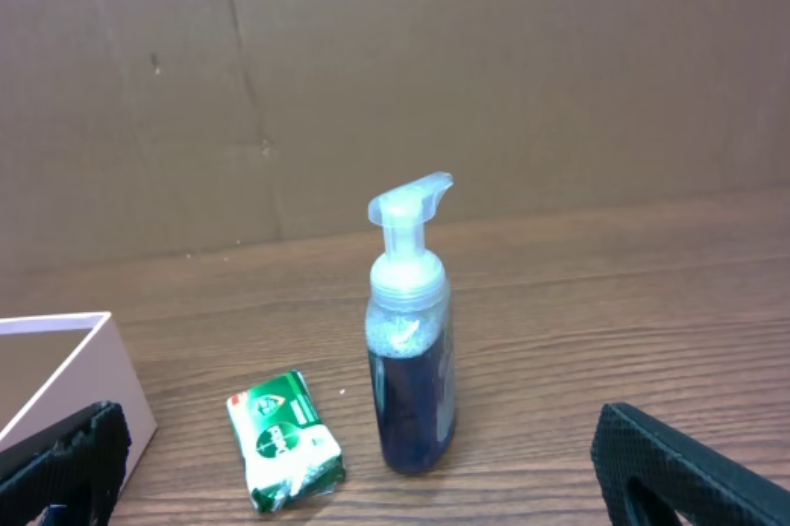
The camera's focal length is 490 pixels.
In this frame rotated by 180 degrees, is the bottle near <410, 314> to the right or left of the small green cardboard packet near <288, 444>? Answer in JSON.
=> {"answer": "left"}
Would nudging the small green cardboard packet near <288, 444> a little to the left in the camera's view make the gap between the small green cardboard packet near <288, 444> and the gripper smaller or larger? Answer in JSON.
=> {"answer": "larger"}
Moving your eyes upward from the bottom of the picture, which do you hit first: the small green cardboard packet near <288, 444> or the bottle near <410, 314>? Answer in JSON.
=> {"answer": "the small green cardboard packet"}
